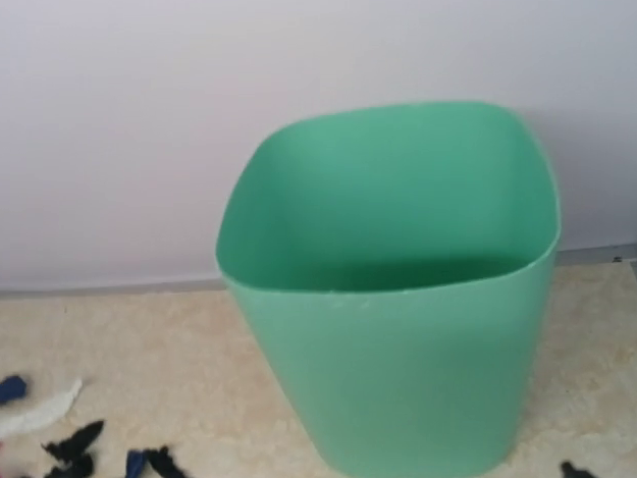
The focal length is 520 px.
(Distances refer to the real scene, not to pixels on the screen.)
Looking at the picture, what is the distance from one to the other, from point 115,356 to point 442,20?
54.2 cm

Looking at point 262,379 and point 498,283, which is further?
point 262,379

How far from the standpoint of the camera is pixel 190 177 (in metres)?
0.62

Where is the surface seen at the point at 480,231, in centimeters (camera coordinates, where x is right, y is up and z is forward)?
(14.7, 0.6, 45.9)

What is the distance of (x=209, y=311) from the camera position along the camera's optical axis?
656mm

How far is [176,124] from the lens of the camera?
574mm

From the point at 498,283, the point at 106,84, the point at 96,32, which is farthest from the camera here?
the point at 106,84

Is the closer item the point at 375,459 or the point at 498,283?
the point at 498,283

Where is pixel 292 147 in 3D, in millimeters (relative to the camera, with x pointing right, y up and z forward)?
(-22, 76, 427)

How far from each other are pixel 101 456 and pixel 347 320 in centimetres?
39.6

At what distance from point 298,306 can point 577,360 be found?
14.20 inches

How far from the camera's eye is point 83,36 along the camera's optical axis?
513 millimetres

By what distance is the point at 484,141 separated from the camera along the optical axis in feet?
1.31

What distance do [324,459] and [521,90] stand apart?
410 mm

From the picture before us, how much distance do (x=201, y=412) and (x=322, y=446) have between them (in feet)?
0.57

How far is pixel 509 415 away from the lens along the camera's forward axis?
35.6cm

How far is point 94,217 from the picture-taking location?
677 mm

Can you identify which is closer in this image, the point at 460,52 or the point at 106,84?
the point at 460,52

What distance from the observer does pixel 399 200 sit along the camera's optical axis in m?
0.46

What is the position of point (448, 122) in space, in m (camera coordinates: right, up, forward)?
(0.105, 0.094, 0.407)

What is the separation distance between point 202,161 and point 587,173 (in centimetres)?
44.9

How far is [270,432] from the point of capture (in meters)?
0.50

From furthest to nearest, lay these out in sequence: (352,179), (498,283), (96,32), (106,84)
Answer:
(106,84) → (96,32) → (352,179) → (498,283)
